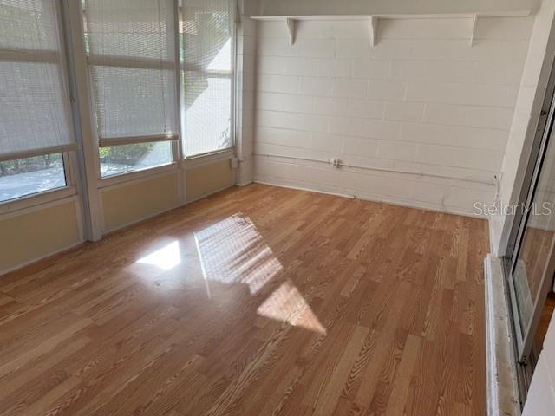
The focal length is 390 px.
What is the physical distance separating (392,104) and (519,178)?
1.92 m

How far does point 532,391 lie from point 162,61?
11.8 feet

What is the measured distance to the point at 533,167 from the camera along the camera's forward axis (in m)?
2.71

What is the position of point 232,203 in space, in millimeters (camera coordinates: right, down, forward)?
(-516, -55, 4523)

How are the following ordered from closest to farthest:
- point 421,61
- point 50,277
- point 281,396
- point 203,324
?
point 281,396 → point 203,324 → point 50,277 → point 421,61

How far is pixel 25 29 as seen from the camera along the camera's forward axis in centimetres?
249

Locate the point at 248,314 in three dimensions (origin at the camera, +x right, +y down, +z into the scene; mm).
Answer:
(-176, 643, 2371)

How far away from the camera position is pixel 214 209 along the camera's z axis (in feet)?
14.0

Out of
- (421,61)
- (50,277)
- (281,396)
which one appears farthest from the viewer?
(421,61)

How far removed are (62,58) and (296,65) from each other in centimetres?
274

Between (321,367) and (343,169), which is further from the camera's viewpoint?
(343,169)

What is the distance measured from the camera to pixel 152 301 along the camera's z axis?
2.47m

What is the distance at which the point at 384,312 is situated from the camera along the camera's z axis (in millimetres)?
2451

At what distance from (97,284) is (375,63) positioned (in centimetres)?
359

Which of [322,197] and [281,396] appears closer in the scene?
[281,396]

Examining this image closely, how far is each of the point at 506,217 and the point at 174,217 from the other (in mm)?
2932

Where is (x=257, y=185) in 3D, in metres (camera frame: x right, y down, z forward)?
(-0.28, -0.30, 5.32)

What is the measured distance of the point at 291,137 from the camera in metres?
5.05

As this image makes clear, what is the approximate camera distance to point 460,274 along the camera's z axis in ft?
9.78

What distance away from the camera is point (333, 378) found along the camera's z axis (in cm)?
189

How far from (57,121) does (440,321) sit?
2908 millimetres

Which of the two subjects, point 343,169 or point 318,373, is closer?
point 318,373

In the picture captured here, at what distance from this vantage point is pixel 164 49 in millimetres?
3607
